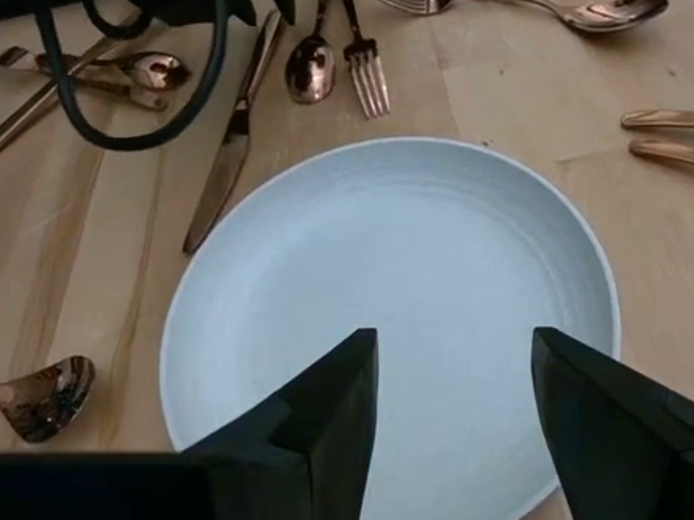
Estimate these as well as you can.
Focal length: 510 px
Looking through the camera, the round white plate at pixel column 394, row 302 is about 0.24 meters away.
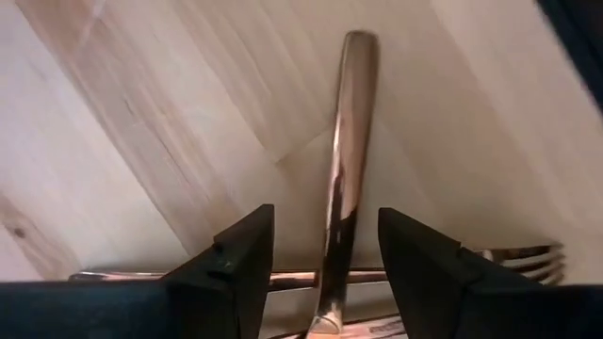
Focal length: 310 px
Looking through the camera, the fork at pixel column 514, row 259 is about 0.14 meters away.
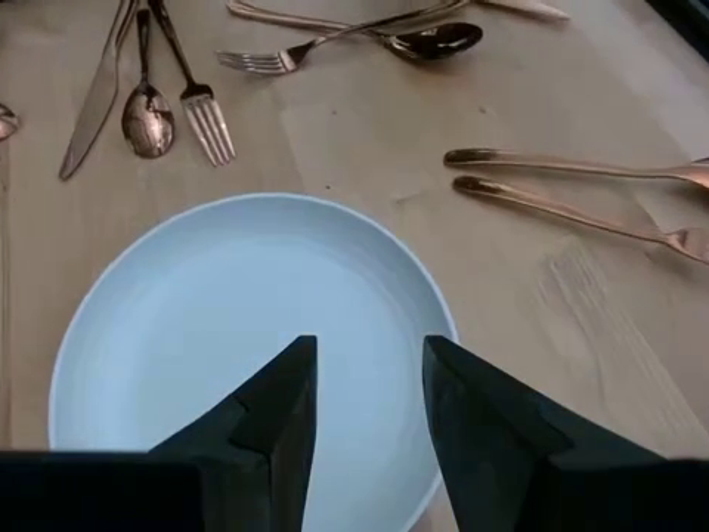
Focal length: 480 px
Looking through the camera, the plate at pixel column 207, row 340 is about 0.25 meters away.
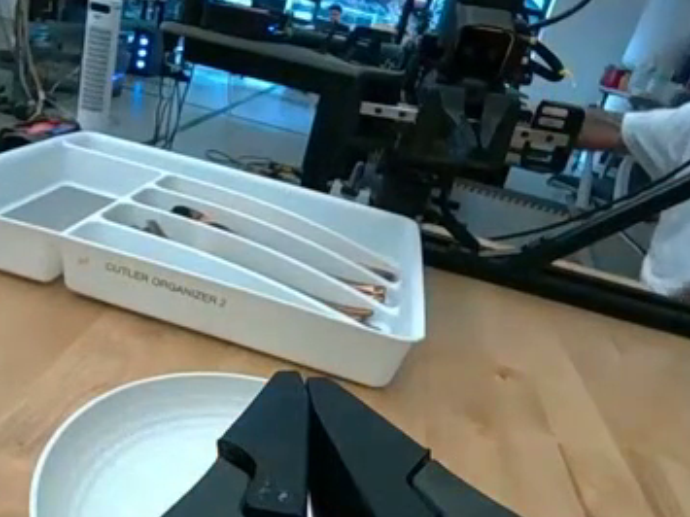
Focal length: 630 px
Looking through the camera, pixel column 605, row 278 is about 0.81 meters away.
